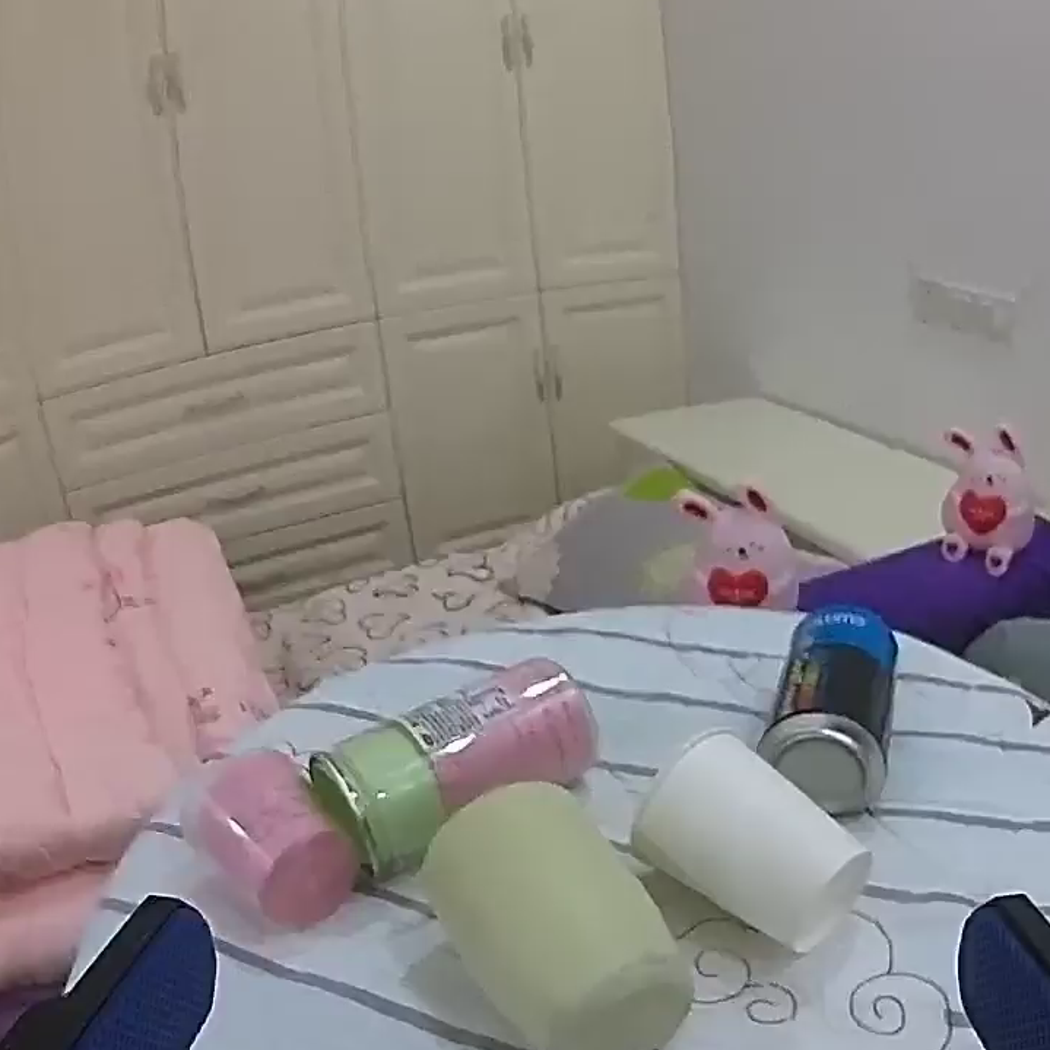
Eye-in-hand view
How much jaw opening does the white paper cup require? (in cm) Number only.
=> 5.9
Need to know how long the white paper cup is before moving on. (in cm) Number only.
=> 9.8
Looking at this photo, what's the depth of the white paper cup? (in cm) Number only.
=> 36.1
